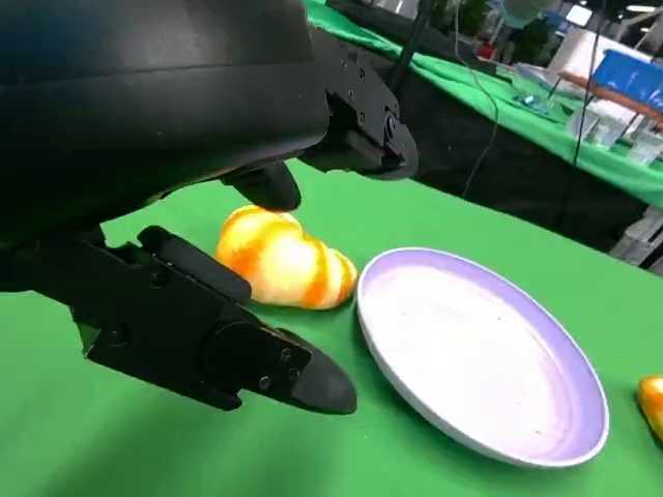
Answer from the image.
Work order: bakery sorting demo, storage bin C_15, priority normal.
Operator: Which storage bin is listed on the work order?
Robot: Bin C_15
Operator: Determine the distance from the surface at (196, 93) to the surface at (392, 63). Use inches. Leave out the unit.
Robot: 33.0
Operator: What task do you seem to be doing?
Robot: Picking up bread, probably to put on the plate.
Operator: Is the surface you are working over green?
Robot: Yes, the work surface is green.
Operator: If you measured from the camera, would the surface at (58, 445) or the plate @ (482, 358) be closer?
Robot: surface at (58, 445)
Operator: Length of the straight line joining the surface at (111, 429) and the plate @ (482, 358)? Use inches. Leave out the unit.
Robot: 9.9
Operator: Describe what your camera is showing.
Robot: A black robotic gripper reaches toward a golden-brown and cream bread-like item beside a pale purple-rimmed plate on a green surface, with part of another item at the right edge and more tables behind.
